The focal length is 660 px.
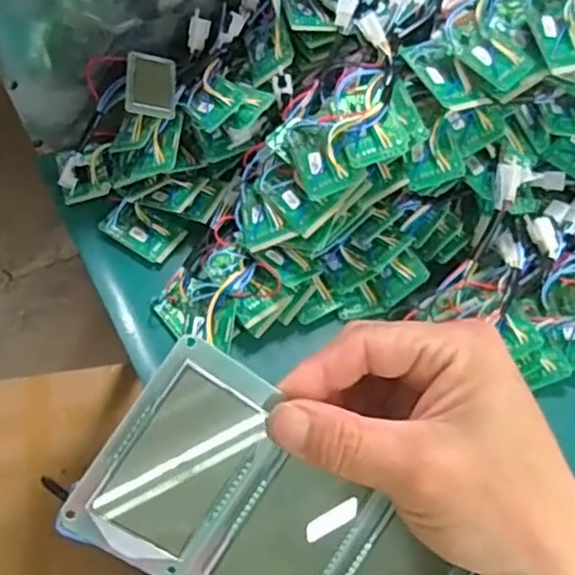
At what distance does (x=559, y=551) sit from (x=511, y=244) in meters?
0.43

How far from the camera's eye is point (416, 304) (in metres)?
0.62

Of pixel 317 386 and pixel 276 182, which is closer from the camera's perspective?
pixel 317 386

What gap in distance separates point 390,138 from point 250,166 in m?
0.14

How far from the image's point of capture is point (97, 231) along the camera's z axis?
663 millimetres

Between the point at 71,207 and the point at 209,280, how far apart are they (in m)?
0.18

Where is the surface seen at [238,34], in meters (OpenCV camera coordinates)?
(-0.049, -0.253, 0.641)

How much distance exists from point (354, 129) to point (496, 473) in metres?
0.41

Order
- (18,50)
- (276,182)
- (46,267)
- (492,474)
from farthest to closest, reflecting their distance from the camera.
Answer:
(46,267)
(18,50)
(276,182)
(492,474)

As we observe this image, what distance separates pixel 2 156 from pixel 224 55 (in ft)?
3.88

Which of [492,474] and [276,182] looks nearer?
[492,474]

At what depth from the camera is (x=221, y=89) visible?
2.030 ft

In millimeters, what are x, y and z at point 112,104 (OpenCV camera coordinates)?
(-185, -194, 671)

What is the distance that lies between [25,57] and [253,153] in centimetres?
35.4

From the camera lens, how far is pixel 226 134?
63.1 cm

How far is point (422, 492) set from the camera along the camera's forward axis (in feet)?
0.68

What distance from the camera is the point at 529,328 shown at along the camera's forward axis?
0.60 m

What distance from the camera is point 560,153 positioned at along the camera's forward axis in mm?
638

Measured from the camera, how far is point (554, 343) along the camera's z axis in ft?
2.00

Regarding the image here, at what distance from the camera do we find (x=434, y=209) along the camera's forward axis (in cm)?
62.6

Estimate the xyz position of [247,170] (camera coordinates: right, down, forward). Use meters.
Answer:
(-0.039, -0.114, 0.630)

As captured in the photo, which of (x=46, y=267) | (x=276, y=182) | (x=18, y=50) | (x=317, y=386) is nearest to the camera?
(x=317, y=386)

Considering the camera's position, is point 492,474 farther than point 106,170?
No
